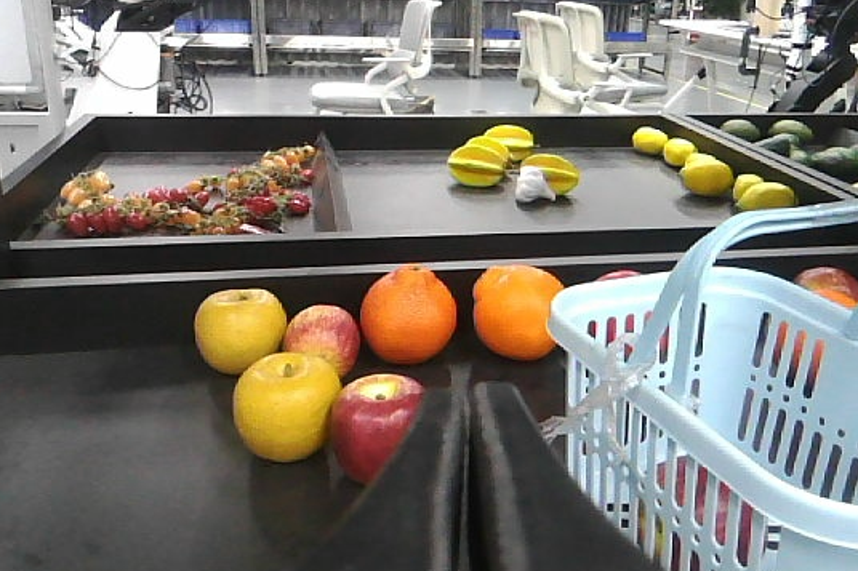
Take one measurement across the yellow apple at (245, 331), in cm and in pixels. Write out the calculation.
Physical span: about 7.8 cm
Endpoints: (194, 331), (284, 331)
Span in pixels = 284 - 194 = 90 px
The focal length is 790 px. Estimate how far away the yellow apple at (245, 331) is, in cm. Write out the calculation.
Depth = focal length * physical span / span in pixels = 790 * 7.8 / 90 = 68.5 cm
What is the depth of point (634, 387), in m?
0.44
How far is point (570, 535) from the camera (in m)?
0.08
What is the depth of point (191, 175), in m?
1.36
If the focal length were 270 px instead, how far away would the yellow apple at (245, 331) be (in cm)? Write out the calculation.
Depth = focal length * physical span / span in pixels = 270 * 7.8 / 90 = 23.4 cm
